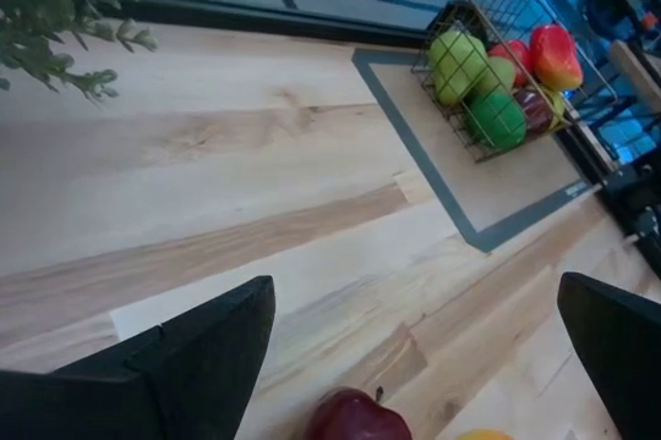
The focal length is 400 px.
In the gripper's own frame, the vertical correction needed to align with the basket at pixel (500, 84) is 5 centimeters up.
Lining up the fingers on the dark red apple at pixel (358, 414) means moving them 2 centimeters left and 12 centimeters down.
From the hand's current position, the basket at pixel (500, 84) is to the right.
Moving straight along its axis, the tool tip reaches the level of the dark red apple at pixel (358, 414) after 7 centimeters.
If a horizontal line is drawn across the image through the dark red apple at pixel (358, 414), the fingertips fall above it.
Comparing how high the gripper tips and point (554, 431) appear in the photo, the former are higher.
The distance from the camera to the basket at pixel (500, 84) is 47 centimeters.
